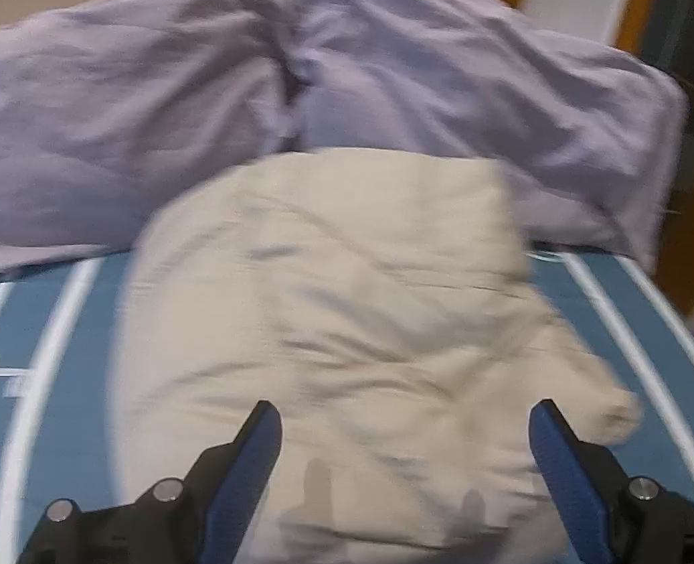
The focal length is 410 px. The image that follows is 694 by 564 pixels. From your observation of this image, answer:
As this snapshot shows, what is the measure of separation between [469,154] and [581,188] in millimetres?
199

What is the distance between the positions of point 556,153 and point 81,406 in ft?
2.014

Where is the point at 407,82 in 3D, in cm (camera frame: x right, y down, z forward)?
(6.2, -22.8, 42.8)

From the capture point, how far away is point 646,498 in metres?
0.057

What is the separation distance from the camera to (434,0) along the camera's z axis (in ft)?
1.273

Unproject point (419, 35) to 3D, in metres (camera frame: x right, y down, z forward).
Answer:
(0.072, -0.278, 0.398)

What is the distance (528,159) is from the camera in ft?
1.597

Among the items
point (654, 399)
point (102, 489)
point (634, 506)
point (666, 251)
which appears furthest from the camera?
point (666, 251)

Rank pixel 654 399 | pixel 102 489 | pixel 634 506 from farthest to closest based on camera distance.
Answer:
pixel 654 399 > pixel 102 489 > pixel 634 506

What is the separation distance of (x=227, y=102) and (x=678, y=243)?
164.3cm

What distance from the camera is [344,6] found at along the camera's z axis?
406mm

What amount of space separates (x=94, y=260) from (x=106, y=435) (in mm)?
251

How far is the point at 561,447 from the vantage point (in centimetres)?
8.4

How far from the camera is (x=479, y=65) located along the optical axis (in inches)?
16.07

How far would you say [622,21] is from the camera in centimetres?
48.5

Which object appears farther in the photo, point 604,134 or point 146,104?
point 604,134

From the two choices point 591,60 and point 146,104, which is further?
point 591,60

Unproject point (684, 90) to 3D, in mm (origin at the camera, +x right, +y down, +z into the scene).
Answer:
(1049, -652, 884)

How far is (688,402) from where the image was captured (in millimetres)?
339

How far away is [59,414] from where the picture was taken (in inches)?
11.31

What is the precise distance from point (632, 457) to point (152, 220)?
0.571m

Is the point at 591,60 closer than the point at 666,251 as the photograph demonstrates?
Yes

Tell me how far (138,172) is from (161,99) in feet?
0.275
